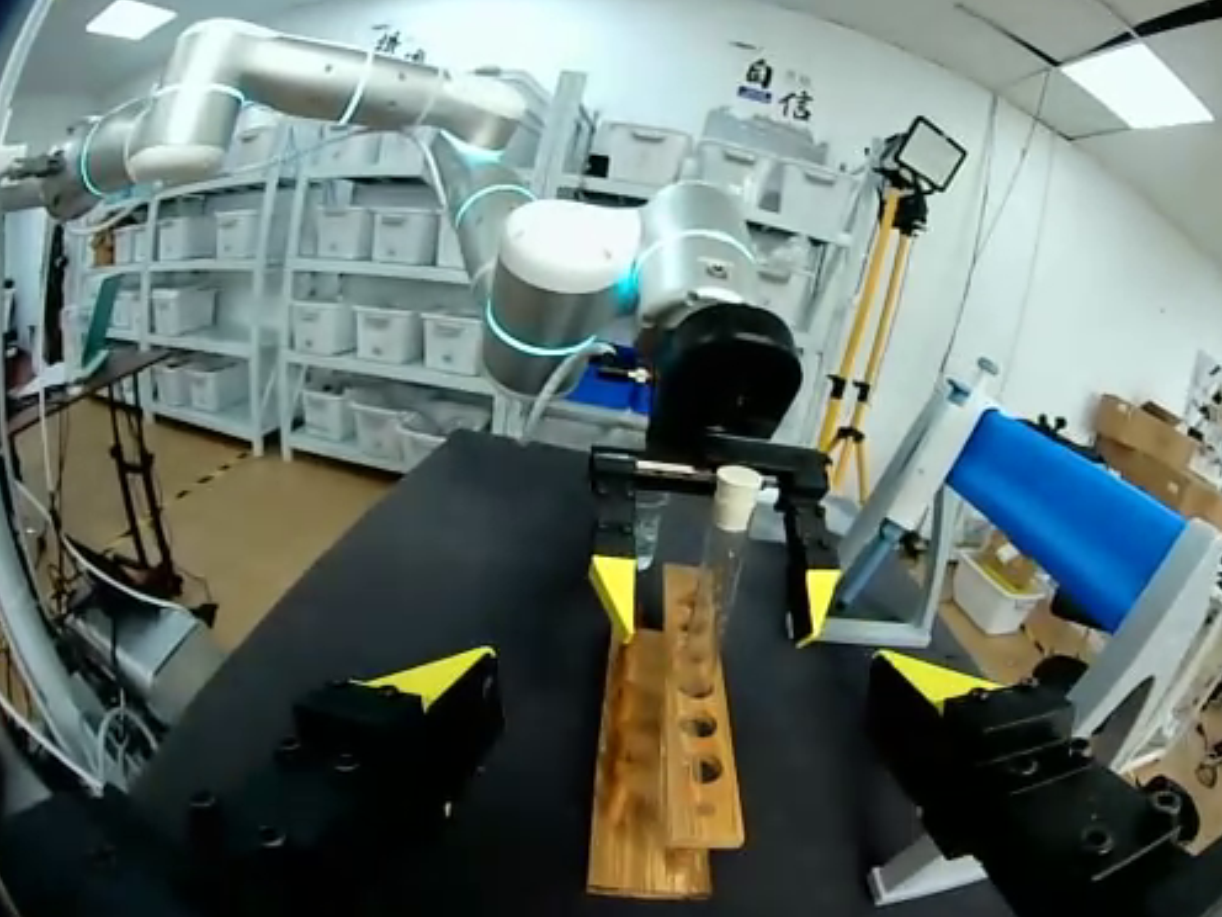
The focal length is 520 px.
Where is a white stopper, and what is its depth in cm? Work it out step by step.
Position in the image: (740, 484)
Edge pixels: (734, 531), (741, 468)
Size in the image = sqrt((741 - 734)**2 + (531 - 468)**2) = 63 px
Real size ~ 3.0 cm
Distance from the camera = focal length * real size / size in the image = 520 * 3.0 / 63 = 24.8 cm
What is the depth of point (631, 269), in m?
0.381
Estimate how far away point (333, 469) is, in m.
2.048
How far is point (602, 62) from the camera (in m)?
1.864
